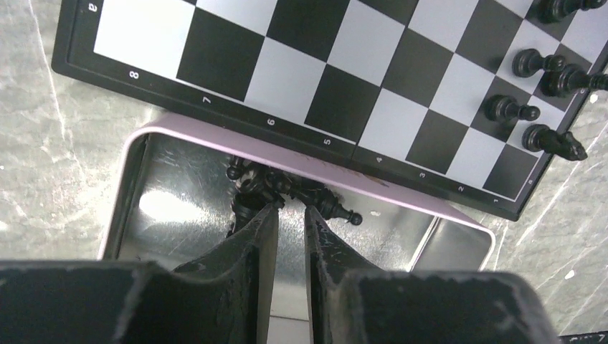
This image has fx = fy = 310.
How far ahead, along the approach direction, is the board at [353, 80] from the gripper fingers?
=> 56 millimeters
Say the depth of the black pawn at [530, 62].
=> 170 millimeters
left or right for the board at [353, 80]
=> Right
Operator check: the black pawn at [530, 62] left or right of TCP?
=> Right
